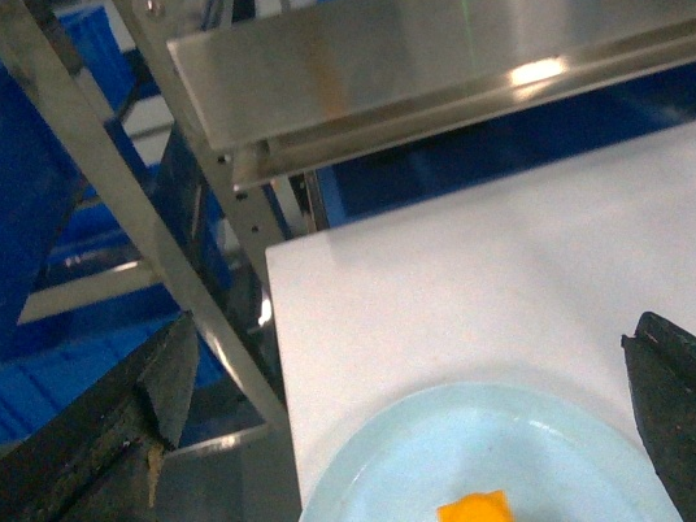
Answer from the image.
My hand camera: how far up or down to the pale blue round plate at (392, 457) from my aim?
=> down: 17.6 cm
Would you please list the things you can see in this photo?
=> I can see dark gripper fingers, a pale blue plate with a small orange object on it, a white surface, metal framing and some blue bins or panels.
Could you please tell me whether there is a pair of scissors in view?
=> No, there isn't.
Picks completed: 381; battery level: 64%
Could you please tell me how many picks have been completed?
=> 381 picks
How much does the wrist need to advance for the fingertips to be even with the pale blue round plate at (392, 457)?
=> 10.1 cm
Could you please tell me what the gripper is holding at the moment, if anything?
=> Nothing; the gripper is empty.
